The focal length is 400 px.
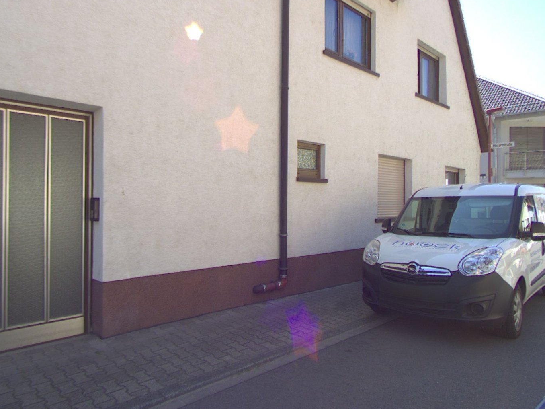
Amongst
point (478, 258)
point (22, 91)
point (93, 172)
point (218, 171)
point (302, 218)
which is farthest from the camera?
point (302, 218)

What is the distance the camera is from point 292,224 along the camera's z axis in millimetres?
6531

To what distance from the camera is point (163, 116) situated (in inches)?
188

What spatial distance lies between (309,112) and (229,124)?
5.95 feet

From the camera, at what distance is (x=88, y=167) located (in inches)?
171

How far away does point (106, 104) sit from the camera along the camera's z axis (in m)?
4.25

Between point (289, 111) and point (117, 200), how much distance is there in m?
3.24

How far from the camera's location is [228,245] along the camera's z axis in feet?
18.2

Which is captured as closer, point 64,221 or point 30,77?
point 30,77

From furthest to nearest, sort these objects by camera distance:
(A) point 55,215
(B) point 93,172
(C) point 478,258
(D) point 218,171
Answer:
1. (D) point 218,171
2. (C) point 478,258
3. (B) point 93,172
4. (A) point 55,215

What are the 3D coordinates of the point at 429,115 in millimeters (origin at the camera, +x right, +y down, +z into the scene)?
(3839, -2120, 10219)

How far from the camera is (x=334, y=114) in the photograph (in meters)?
7.34

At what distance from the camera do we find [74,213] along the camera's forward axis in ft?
13.9

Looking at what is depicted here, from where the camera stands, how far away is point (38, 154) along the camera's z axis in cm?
397

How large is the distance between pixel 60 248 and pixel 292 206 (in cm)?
357

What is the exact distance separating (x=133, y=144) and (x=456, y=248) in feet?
12.7

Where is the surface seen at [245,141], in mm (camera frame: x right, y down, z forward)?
(-401, -880, 5779)

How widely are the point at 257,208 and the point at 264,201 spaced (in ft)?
0.67

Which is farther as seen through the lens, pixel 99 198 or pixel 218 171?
pixel 218 171

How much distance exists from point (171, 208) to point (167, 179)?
0.36 meters

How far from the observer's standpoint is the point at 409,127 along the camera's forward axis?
31.1 feet

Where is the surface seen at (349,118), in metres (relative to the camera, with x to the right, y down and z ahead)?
(1.43, -1.55, 7.64)

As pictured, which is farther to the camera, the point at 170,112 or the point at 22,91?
the point at 170,112
